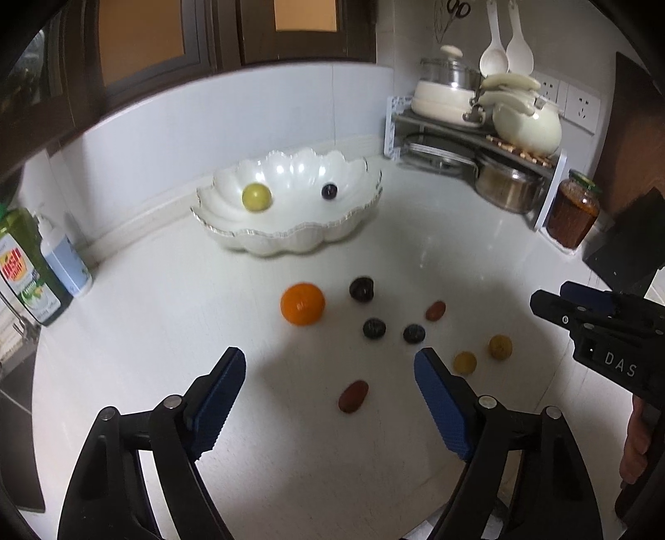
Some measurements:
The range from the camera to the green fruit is 37.7 cm.
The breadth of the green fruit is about 4.8 cm.
